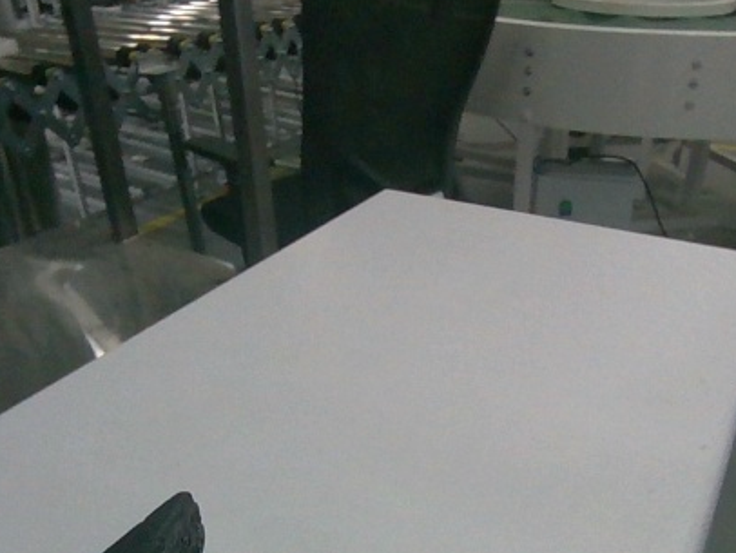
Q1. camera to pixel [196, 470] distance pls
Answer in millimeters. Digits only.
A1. 490

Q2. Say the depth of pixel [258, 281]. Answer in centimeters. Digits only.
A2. 74.9

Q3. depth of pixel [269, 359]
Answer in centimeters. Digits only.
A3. 61.4

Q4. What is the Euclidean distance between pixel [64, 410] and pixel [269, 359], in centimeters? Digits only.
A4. 15.6

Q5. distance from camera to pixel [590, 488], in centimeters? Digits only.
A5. 44.8

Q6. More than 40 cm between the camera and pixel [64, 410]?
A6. Yes.

